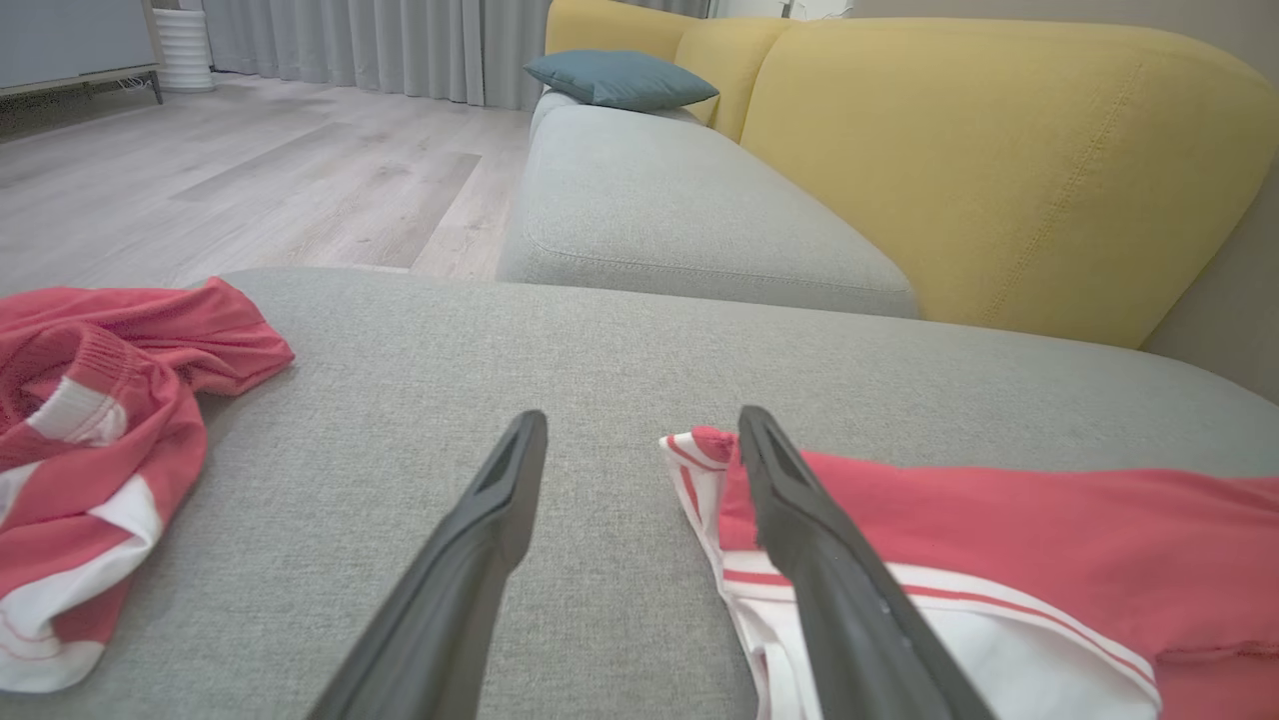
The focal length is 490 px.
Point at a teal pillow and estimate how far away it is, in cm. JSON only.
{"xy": [620, 78], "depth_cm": 146.8}
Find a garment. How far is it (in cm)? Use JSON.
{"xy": [113, 353], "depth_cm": 16.8}
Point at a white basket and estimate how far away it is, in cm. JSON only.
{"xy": [175, 76], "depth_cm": 225.8}
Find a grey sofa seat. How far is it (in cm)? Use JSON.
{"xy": [348, 448], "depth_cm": 21.8}
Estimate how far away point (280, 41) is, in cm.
289.5
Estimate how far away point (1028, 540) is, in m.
0.196
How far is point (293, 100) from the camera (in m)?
2.499
